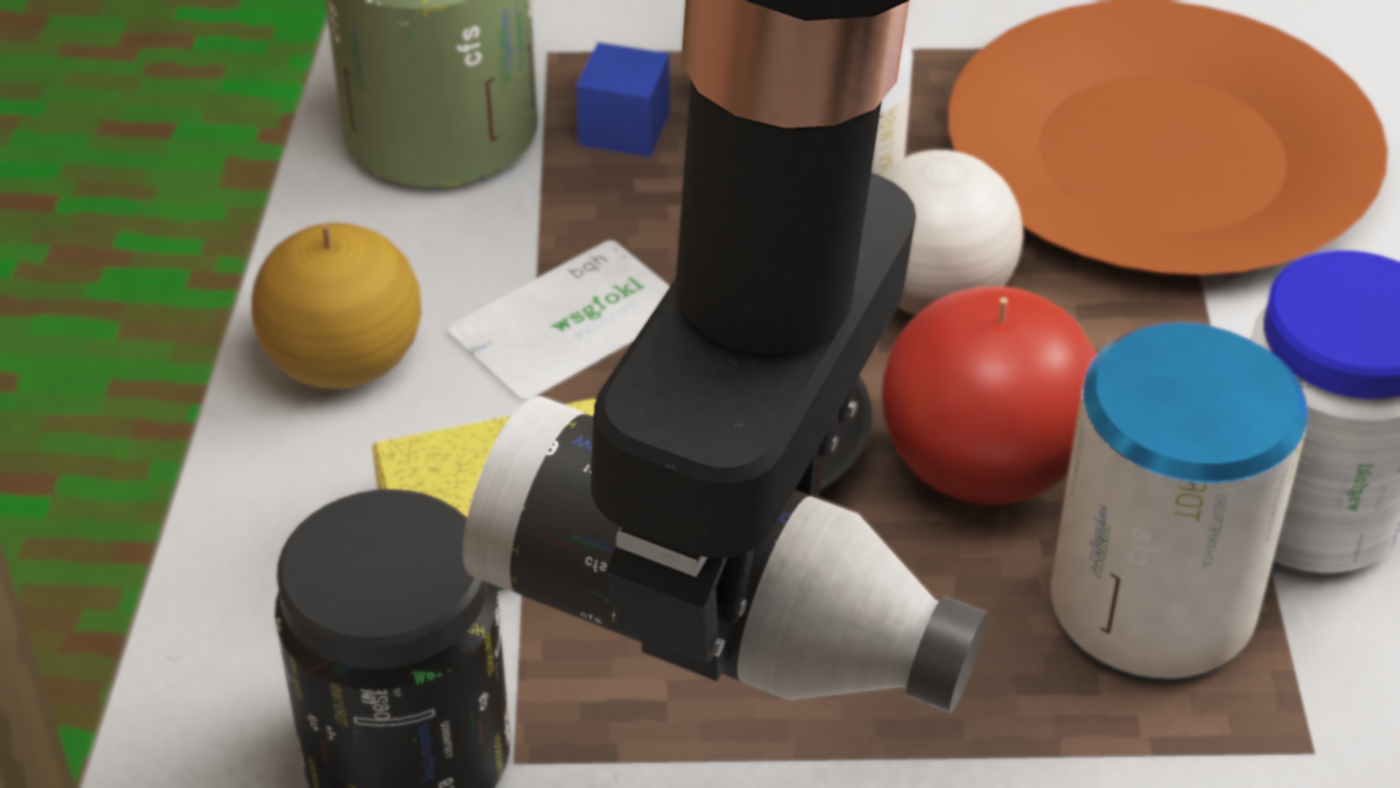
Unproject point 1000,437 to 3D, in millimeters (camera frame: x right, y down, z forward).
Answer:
(107, 15, 859)

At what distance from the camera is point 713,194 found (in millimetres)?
562

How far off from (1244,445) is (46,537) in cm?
146.6

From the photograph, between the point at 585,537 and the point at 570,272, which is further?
the point at 570,272

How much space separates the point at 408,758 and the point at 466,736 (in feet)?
0.07

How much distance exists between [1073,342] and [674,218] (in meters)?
0.22

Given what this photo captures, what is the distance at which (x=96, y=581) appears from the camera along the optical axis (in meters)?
2.01

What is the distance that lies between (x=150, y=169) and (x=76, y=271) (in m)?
0.16

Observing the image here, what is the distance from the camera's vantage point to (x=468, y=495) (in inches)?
34.09

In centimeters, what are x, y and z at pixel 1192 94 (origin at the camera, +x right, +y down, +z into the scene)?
(22.1, -13.4, 107.9)

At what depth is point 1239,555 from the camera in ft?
2.64

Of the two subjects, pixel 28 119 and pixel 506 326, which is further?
pixel 28 119

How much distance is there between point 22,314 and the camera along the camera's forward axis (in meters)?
2.24

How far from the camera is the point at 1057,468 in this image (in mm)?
874

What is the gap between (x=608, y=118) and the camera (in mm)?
1044

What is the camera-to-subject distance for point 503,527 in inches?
26.59

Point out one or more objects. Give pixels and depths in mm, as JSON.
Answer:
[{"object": "ball", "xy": [956, 226], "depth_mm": 934}, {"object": "card", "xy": [562, 320], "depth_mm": 979}]

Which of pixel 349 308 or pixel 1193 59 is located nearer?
pixel 349 308
